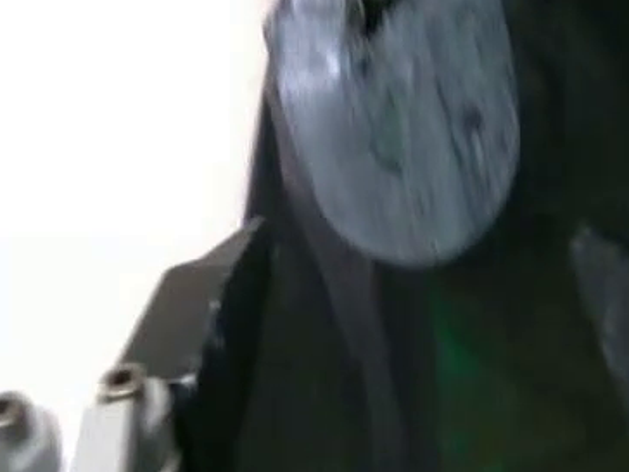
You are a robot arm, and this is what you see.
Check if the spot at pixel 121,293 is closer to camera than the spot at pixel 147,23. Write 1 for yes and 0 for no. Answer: 0
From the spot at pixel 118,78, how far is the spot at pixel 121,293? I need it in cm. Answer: 10.7
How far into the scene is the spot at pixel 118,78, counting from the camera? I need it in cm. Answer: 26.7
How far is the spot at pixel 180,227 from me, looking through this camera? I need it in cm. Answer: 28.3
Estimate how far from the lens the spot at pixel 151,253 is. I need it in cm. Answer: 30.5
